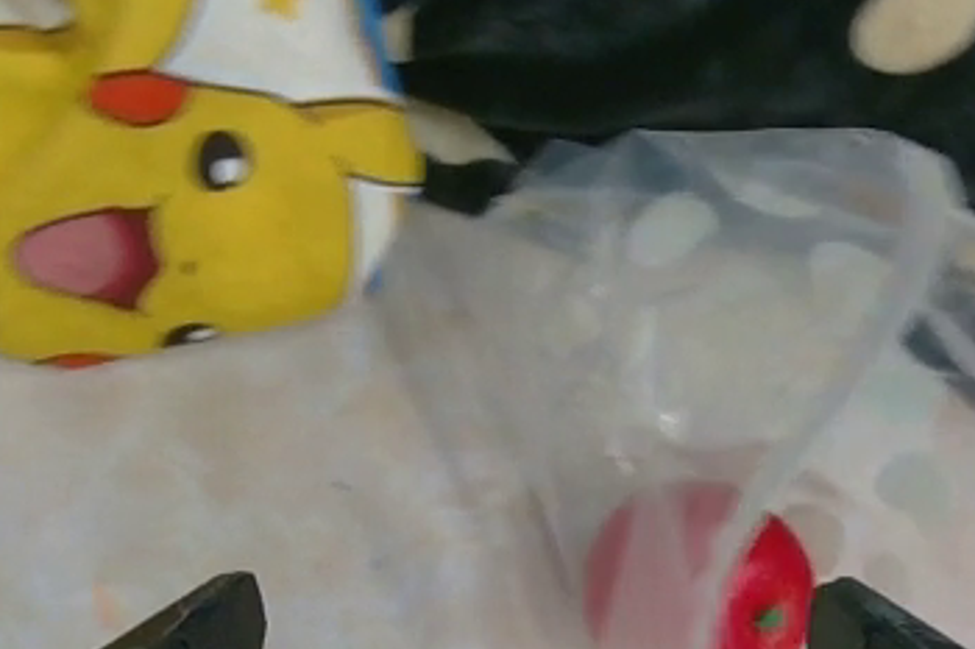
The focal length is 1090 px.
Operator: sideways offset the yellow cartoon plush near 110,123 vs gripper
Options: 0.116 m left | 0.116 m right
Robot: 0.116 m left
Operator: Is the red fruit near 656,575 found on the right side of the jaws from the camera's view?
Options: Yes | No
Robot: Yes
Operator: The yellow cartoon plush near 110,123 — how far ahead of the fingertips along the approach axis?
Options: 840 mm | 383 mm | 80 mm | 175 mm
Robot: 175 mm
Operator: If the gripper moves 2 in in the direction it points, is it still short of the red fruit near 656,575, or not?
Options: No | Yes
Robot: Yes
